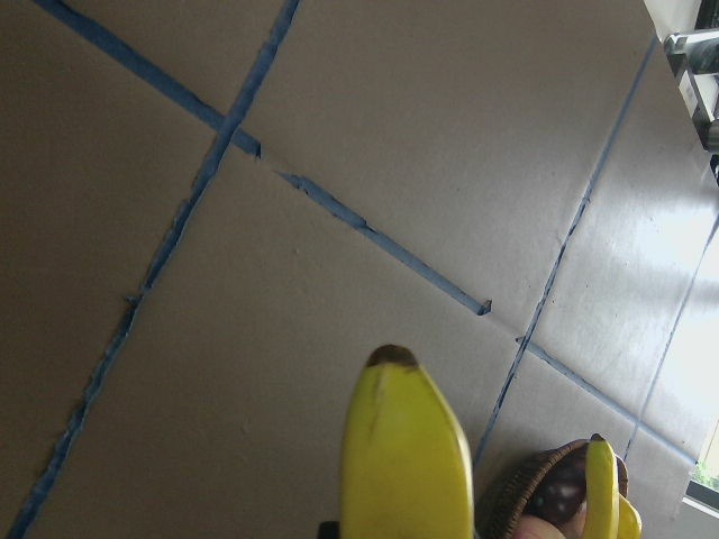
The 3D distance between the surface at (156,82) and the surface at (158,167) comes to 45 mm.
The distance from the surface at (161,162) to the surface at (78,163) is 41 mm.
Ranking the surface at (291,517) and the surface at (158,167) by depth, the farther comes out as the surface at (291,517).
The camera sees the surface at (156,82) at a depth of 278 mm.
When the surface at (483,249) and the surface at (161,162) are compared by camera distance, the farther is the surface at (483,249).
The range from the camera to the surface at (220,87) is 300 mm.
A straight line from the surface at (220,87) to the surface at (291,517) would be 310 mm long.
